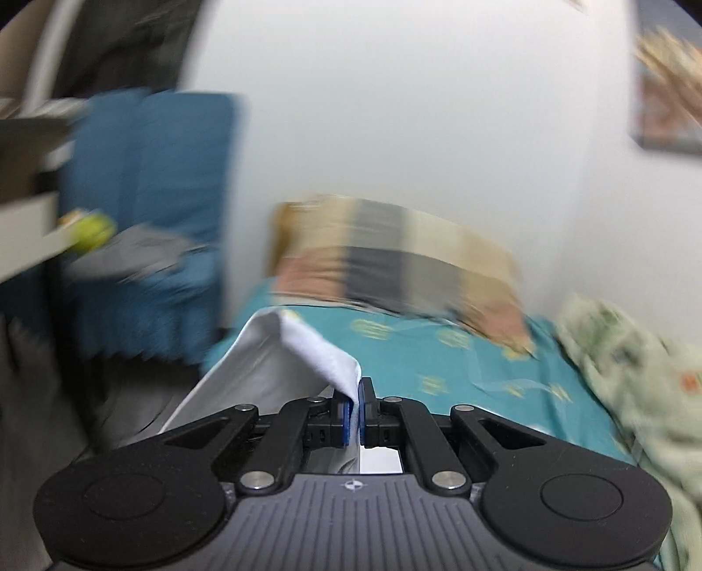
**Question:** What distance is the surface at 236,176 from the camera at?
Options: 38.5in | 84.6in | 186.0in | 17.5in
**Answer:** 38.5in

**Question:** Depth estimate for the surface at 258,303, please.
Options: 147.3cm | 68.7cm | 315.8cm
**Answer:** 68.7cm

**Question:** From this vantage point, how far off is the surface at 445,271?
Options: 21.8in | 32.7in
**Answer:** 32.7in

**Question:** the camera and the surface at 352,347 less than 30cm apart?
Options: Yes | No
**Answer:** No

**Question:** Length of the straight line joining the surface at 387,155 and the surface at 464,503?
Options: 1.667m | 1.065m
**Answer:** 1.065m

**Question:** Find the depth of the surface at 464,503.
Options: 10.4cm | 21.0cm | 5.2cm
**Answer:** 5.2cm

